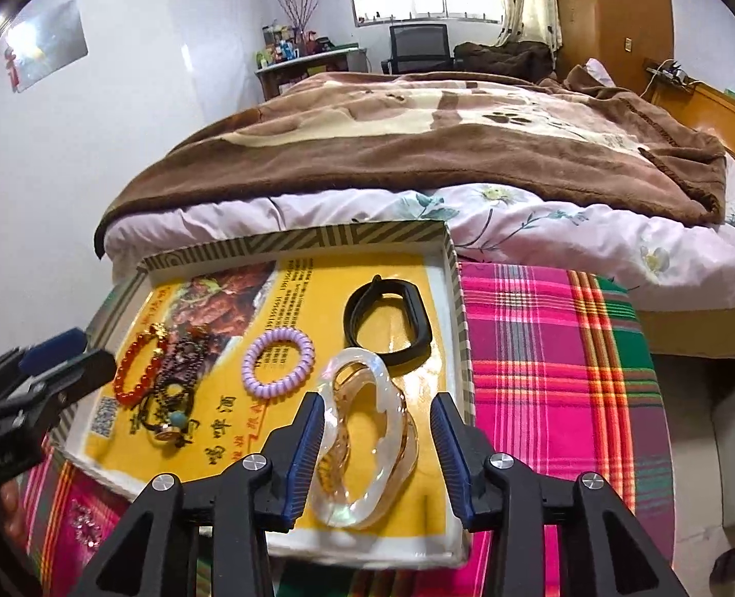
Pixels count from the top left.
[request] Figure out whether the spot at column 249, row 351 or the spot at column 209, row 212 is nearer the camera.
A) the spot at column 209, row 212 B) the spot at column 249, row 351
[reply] B) the spot at column 249, row 351
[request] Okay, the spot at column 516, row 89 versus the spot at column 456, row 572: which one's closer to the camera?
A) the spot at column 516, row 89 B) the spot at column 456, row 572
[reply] B) the spot at column 456, row 572
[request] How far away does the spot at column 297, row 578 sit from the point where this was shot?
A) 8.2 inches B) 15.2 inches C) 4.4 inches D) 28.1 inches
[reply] C) 4.4 inches
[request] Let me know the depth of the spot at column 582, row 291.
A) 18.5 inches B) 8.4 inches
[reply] B) 8.4 inches
